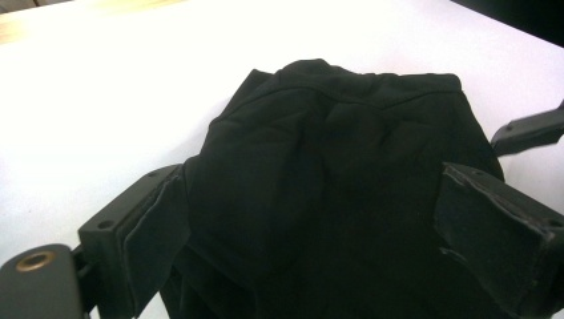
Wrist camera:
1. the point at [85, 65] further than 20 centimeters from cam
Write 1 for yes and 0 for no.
1
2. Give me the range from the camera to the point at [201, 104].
23.8 centimeters
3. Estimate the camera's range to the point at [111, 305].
6.2 centimeters
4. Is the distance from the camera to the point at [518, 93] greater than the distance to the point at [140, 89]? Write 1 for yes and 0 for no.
1
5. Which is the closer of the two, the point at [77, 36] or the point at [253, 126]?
the point at [253, 126]
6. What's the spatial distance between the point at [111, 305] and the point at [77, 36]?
29.9 centimeters
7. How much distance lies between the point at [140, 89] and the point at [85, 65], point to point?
5.7 centimeters
